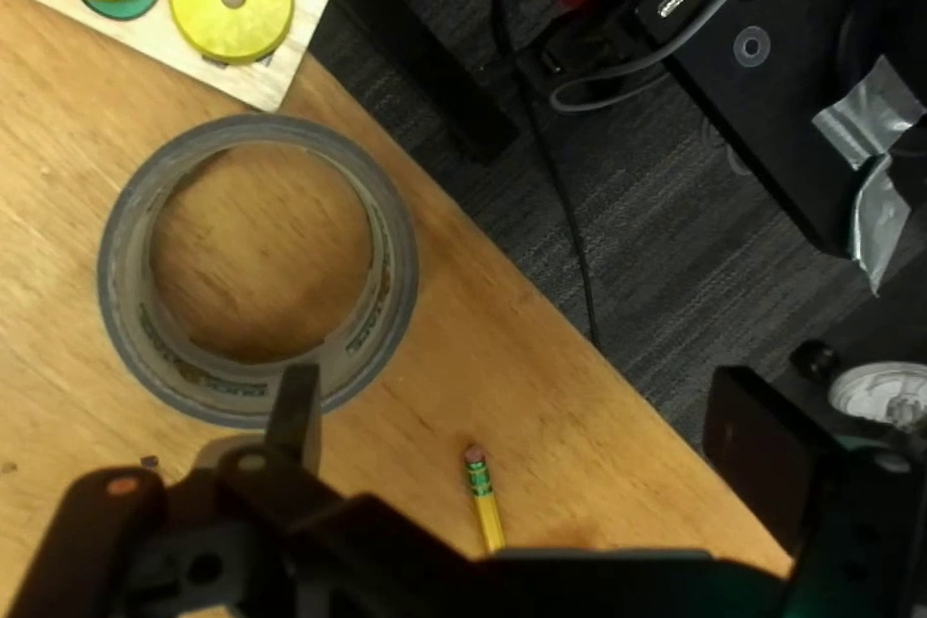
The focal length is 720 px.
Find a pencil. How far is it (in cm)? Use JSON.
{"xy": [475, 455], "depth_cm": 27.6}
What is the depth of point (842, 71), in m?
0.363
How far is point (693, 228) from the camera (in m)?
1.238
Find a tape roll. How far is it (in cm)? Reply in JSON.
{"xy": [215, 388], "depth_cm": 22.3}
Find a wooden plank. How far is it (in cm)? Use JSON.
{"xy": [150, 27], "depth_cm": 22.4}
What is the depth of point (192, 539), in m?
0.111
